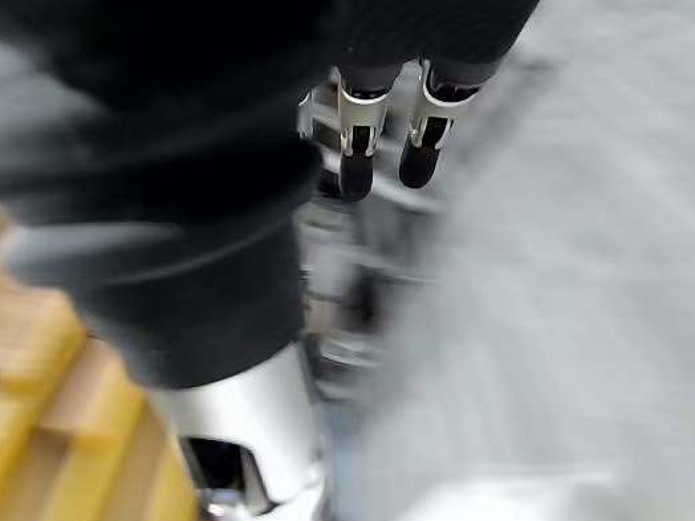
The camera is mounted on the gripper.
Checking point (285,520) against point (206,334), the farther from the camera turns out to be point (285,520).
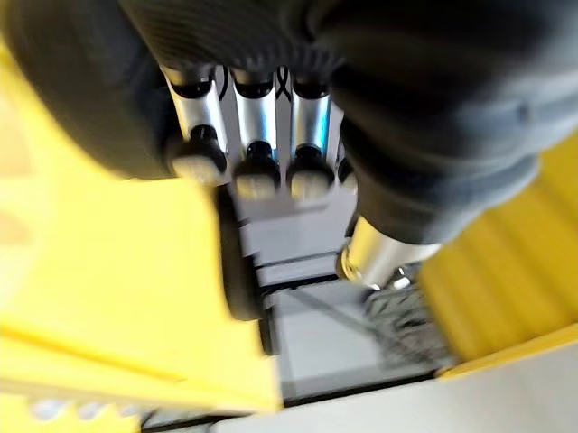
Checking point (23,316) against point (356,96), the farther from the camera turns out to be point (23,316).
